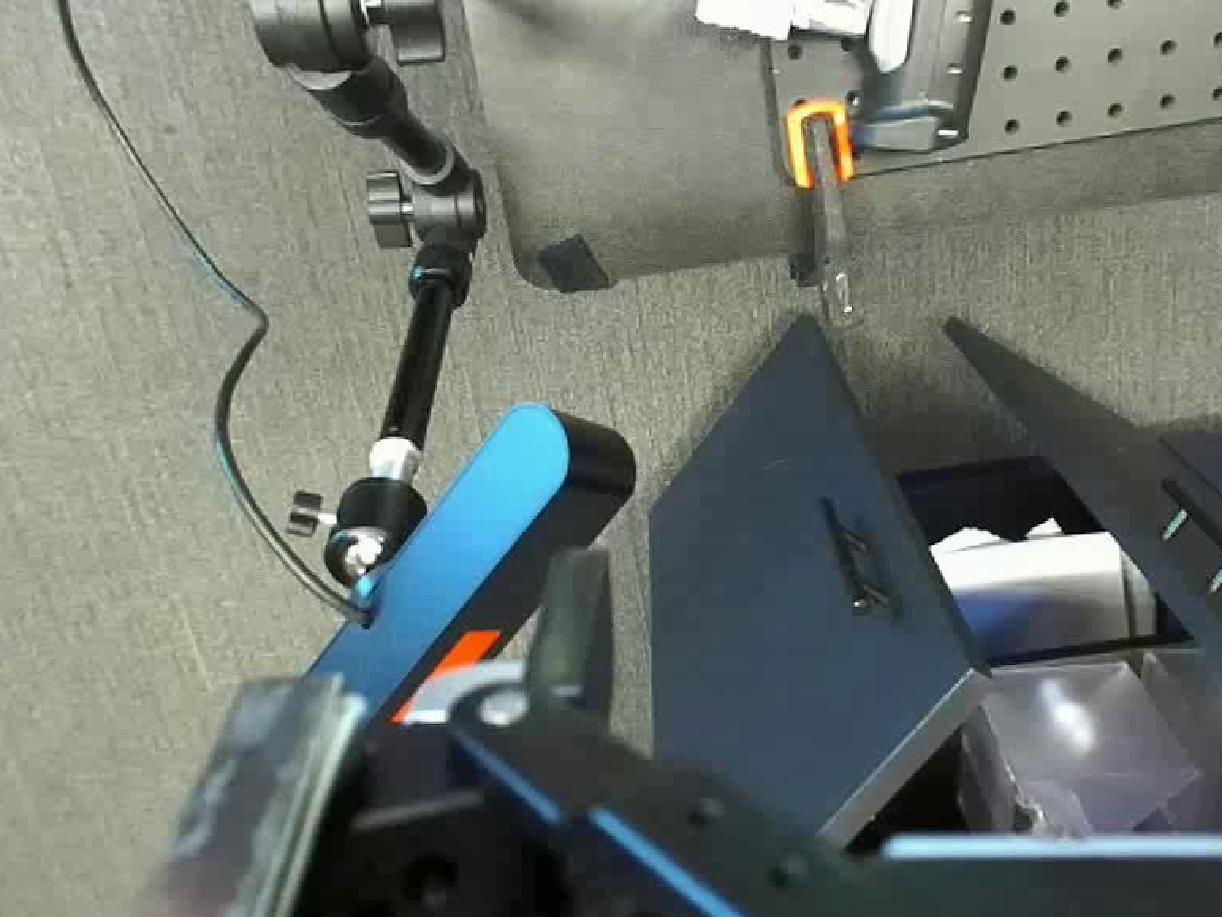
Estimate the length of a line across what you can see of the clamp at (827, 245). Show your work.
Actual size ≈ 11.0 cm
Endpoints: (815, 100), (834, 325)
Size in pixels = √((834 - 815)² + (325 - 100)²) = 226 px
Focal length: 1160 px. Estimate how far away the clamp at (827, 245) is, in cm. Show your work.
Depth = focal length × actual size / size in pixels = 1160 × 11.0 / 226 = 56.5 cm
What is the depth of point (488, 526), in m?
0.332
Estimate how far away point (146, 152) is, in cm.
131.4
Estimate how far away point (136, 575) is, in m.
1.517
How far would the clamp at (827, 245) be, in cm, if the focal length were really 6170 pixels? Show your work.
Depth = focal length × actual size / size in pixels = 6170 × 11.0 / 226 = 300.3 cm
